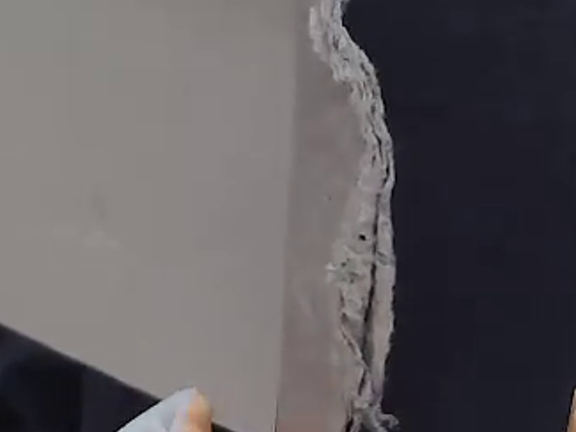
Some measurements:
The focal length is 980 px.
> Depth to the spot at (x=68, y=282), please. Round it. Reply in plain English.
Estimated at 21 cm.
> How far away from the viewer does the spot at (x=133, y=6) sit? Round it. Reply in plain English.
18 cm from the camera.
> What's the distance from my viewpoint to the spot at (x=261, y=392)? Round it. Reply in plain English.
The camera is 19 cm from the spot at (x=261, y=392).
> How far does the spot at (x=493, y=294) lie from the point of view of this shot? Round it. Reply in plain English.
About 27 cm.
